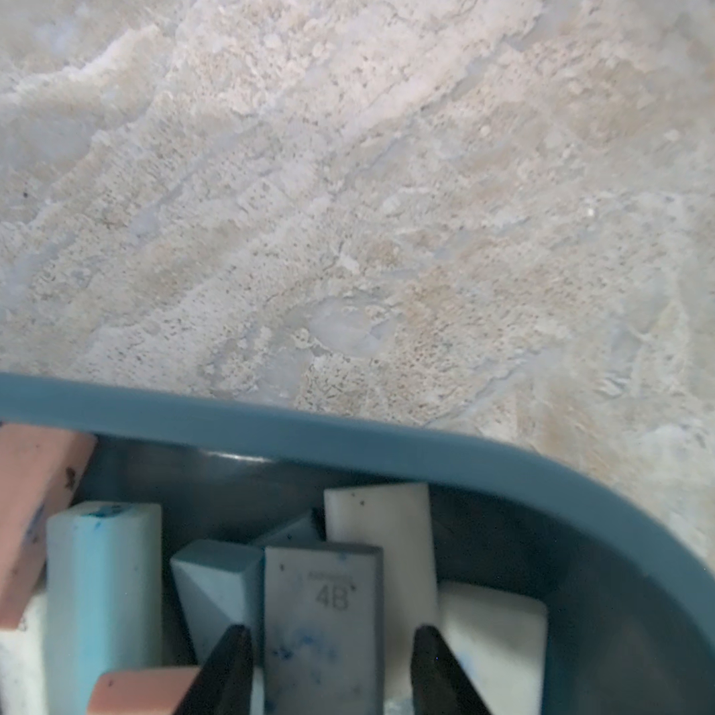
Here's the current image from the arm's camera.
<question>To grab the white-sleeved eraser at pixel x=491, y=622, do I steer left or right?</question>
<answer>right</answer>
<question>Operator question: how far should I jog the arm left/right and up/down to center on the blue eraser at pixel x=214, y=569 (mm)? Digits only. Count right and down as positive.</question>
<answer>-27, -11</answer>
